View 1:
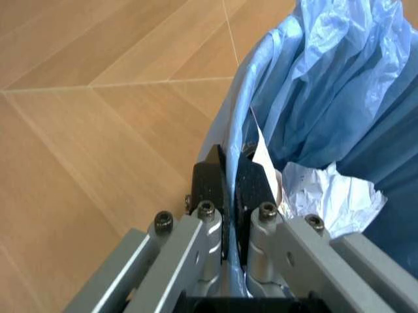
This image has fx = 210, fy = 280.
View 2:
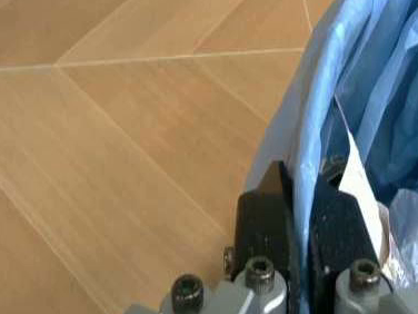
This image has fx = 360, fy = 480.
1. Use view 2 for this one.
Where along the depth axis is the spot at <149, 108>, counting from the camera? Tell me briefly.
0.520 m from the camera.
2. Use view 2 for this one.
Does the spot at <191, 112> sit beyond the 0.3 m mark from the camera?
Yep.
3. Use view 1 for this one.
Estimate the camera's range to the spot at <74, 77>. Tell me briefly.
Close to 0.529 m.
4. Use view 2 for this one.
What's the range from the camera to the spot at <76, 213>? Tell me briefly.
0.463 m.
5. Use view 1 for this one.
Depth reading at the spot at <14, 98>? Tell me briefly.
That's 0.494 m.
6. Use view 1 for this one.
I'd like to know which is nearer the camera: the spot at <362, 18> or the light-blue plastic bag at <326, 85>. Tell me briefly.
Looks like the spot at <362, 18>.
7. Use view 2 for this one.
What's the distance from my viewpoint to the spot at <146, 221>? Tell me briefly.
0.454 m.
